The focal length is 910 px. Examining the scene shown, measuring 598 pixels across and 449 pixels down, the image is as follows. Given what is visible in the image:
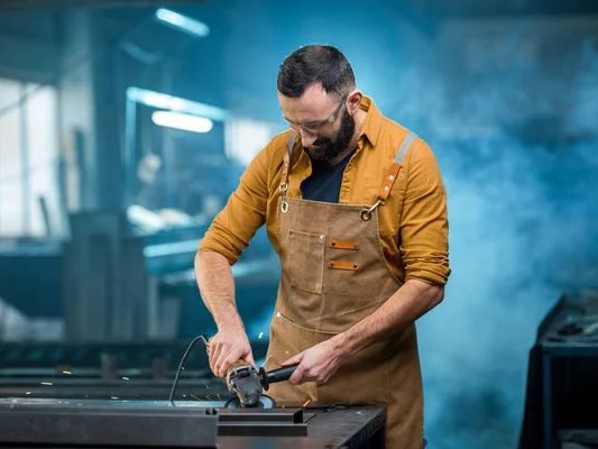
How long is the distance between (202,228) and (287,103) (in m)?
5.21

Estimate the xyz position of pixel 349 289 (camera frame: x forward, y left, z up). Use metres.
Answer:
(2.23, -0.12, -0.16)

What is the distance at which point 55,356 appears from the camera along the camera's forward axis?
4.78 m

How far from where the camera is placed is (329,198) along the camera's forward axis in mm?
2269

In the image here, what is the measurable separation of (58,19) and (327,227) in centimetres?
590

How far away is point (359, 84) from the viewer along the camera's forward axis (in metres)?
6.23

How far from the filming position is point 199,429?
1546mm

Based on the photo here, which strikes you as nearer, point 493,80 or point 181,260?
point 493,80

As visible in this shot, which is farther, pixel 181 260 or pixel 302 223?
pixel 181 260

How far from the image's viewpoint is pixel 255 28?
23.3 ft

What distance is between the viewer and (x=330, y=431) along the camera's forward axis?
1.81 metres

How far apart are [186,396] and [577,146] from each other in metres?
3.81

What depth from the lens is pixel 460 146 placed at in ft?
20.0

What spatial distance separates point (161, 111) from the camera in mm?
7340

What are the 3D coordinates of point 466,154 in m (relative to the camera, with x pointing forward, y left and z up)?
(6.05, -1.11, 0.47)

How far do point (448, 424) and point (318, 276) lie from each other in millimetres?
3235

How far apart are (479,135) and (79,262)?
9.84 ft

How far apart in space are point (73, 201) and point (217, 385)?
13.9ft

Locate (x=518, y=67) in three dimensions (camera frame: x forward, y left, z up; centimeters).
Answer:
(616, -149, 106)

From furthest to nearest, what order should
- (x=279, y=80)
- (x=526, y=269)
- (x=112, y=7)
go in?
(x=112, y=7), (x=526, y=269), (x=279, y=80)

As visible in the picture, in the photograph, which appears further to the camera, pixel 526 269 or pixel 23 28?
pixel 23 28

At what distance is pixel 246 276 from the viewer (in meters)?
7.25

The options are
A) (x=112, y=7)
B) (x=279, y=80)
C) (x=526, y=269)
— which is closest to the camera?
(x=279, y=80)
